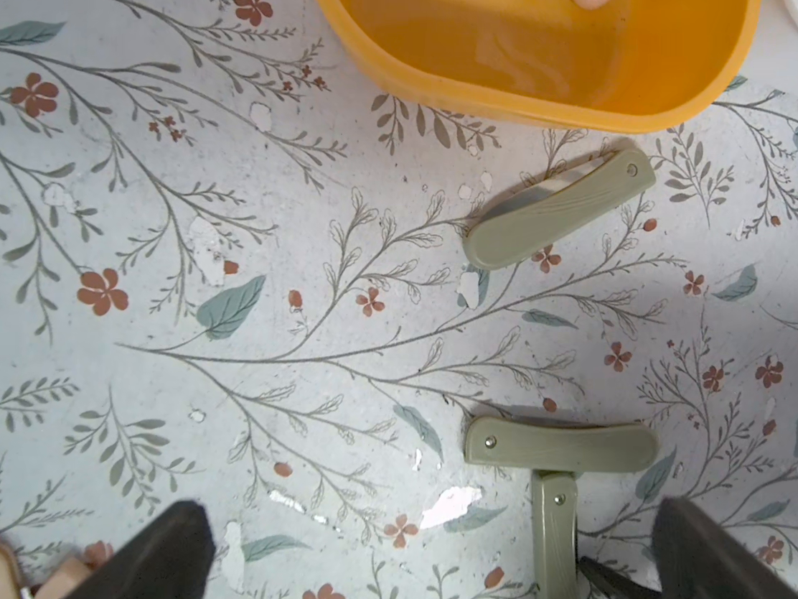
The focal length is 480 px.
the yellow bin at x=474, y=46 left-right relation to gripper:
right
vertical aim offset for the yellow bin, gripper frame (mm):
up: 68
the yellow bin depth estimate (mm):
221
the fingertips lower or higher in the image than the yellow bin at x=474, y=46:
lower
